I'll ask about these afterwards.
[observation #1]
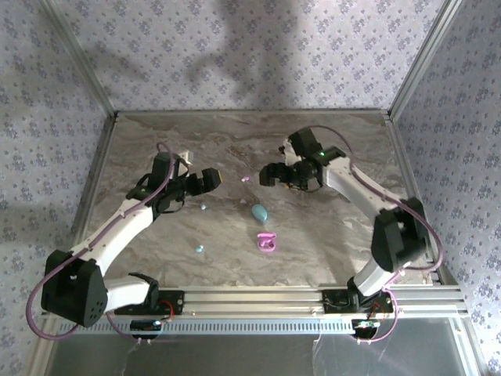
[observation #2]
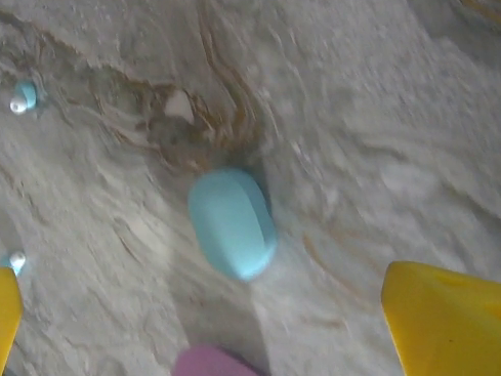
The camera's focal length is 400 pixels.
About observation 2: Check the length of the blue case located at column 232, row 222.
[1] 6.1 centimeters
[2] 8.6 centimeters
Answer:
1
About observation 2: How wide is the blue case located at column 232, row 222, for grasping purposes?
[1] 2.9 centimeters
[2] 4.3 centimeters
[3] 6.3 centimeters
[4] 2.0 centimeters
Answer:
2
